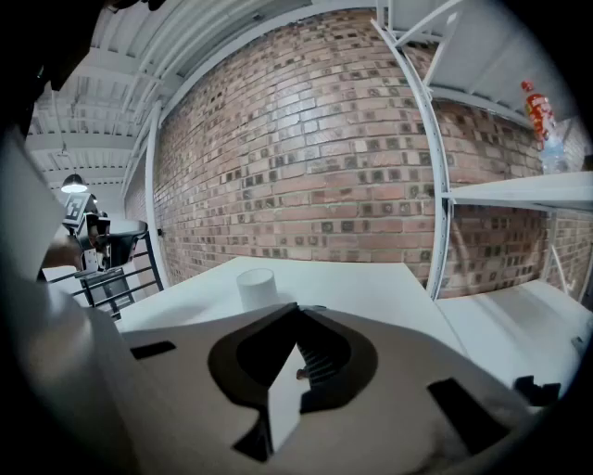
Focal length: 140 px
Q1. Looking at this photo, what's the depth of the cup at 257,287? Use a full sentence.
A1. Seen from the camera, the cup at 257,287 lies at a depth of 25.5 cm.

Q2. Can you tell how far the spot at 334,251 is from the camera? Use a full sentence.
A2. The range from the camera to the spot at 334,251 is 56.7 cm.

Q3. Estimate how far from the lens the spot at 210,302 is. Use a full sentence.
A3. The distance from the camera to the spot at 210,302 is 33.1 cm.

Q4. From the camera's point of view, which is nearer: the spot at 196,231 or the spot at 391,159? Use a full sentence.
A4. Comparing the spot at 196,231 with the spot at 391,159, the nearer to the camera is the spot at 391,159.

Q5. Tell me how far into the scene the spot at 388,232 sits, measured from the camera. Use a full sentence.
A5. The scene depth at the spot at 388,232 is 47.2 cm.

